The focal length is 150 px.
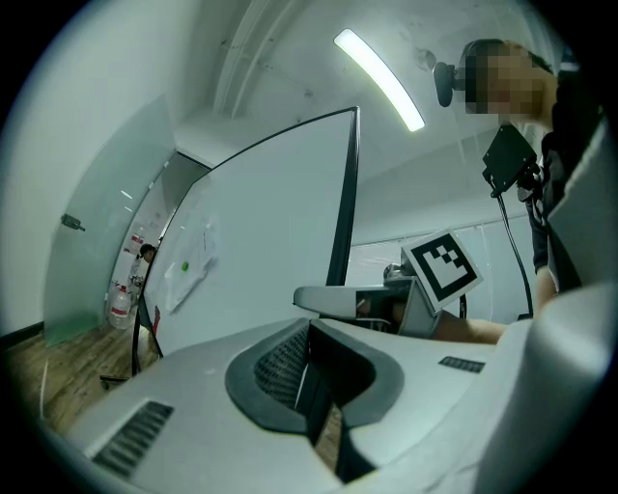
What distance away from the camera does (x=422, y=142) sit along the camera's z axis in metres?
1.691

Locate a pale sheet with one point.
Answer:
(188, 270)

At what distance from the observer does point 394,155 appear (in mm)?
2126

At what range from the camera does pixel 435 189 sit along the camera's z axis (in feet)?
6.050

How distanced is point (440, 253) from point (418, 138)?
2818mm

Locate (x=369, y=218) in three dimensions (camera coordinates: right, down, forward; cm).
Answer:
(118.5, -54.5, 271.3)

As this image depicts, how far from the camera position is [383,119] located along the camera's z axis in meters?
1.589

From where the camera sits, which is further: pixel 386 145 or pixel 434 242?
pixel 386 145

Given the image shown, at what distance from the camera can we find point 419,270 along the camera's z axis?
0.344 ft

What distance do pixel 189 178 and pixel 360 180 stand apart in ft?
10.181

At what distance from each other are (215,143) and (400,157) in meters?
3.013

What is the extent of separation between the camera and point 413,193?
2.118m

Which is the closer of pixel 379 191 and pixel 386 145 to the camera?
pixel 386 145

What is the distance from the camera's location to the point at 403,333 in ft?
0.327

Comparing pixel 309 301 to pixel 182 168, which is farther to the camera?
pixel 182 168

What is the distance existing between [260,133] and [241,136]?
1.092ft

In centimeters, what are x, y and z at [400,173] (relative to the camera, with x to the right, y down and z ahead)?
(174.9, -140.3, 235.7)

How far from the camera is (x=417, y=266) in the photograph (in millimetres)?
107
